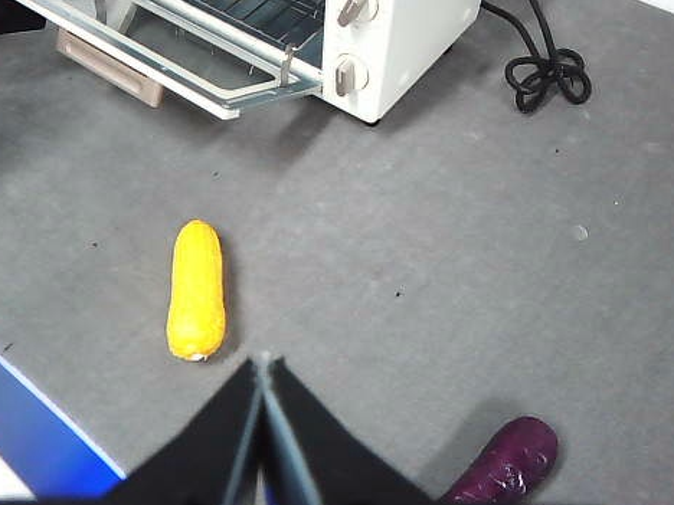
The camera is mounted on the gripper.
### Am I right that the yellow corn cob near 196,299 is wider than 2 centimetres?
yes

### In this picture, how far from the camera is the rack near 282,13? Roughly is fine.
66 centimetres

